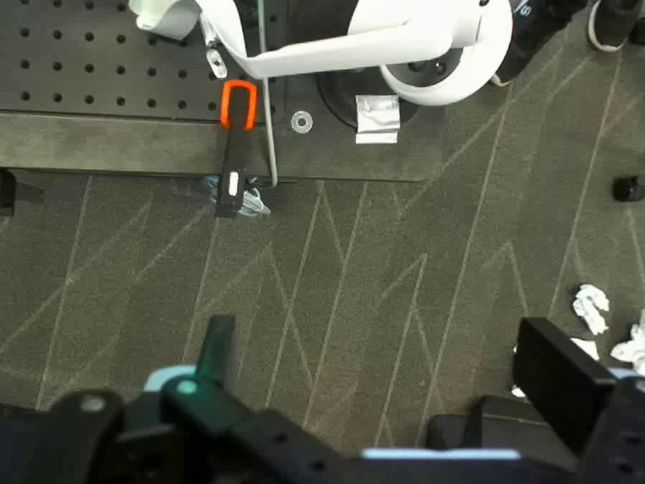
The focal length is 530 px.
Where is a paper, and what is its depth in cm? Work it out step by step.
Location: (590, 300)
Edges: (578, 289), (606, 322)
Size in pixels = √((606 - 578)² + (322 - 289)²) = 43 px
Real size ≈ 12.1 cm
Depth = focal length × real size / size in pixels = 530 × 12.1 / 43 = 149.1 cm
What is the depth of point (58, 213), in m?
1.225
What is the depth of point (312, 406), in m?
1.330
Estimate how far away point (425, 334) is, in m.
1.358
